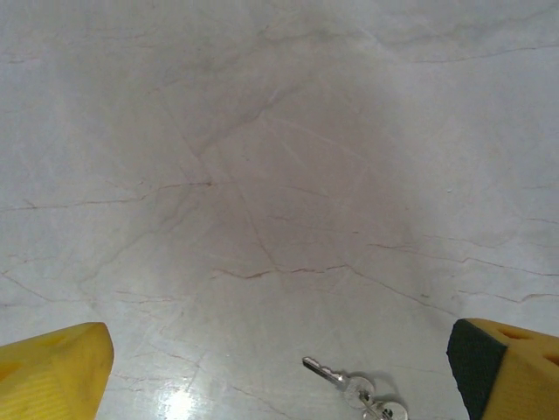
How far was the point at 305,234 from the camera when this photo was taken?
6.99 inches

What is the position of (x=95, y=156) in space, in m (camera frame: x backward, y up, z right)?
(-0.183, 0.029, -0.096)

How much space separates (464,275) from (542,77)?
109mm

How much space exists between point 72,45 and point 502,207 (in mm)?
244

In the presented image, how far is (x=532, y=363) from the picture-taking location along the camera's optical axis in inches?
2.56

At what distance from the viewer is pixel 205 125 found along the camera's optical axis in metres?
0.181

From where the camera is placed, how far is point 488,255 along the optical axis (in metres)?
0.174

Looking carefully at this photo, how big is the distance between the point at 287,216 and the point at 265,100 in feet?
0.204

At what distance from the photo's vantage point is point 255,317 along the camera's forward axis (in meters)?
0.178

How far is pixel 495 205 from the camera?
0.174 meters

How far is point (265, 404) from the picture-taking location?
0.176 metres

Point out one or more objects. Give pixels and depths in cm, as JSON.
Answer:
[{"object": "key", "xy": [334, 374], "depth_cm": 17.5}]

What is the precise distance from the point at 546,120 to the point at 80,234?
0.250 m

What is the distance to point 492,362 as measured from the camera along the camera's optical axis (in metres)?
0.076

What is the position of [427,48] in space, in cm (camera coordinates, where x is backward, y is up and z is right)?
(-17.7, 8.5, 7.9)
